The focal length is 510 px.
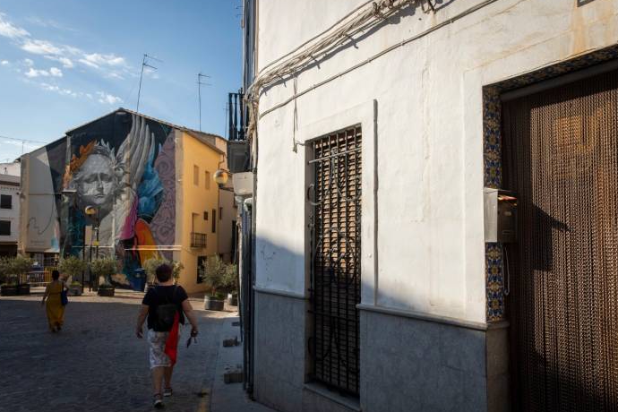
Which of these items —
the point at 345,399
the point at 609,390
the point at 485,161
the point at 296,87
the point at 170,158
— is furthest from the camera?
the point at 170,158

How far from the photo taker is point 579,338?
3.26 m

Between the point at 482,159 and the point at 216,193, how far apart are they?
27732 millimetres

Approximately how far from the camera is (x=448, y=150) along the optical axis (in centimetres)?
392

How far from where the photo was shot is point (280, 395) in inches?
235

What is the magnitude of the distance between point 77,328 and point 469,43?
12239 millimetres

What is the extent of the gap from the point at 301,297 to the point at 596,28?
3.83m

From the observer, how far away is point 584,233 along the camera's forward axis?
3251mm

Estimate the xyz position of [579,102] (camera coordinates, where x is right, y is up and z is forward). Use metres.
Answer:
(1.79, 0.68, 3.34)

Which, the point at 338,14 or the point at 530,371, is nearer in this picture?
the point at 530,371

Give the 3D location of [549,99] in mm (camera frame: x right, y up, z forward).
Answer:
(1670, 737, 3520)

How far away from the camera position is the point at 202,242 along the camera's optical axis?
27577 millimetres

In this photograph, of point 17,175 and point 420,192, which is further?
point 17,175

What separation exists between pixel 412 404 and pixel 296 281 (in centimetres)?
213

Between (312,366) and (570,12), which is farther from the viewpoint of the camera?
(312,366)

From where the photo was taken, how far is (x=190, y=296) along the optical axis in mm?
24140

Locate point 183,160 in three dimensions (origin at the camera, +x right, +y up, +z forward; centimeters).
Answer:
(-651, 234, 2622)

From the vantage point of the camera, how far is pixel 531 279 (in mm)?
3562

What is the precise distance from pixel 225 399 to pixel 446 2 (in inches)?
210

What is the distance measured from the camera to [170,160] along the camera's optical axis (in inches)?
1038

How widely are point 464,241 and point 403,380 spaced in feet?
4.30

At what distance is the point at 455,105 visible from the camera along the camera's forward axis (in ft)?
12.8

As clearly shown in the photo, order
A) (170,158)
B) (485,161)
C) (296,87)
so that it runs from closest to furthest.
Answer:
(485,161)
(296,87)
(170,158)
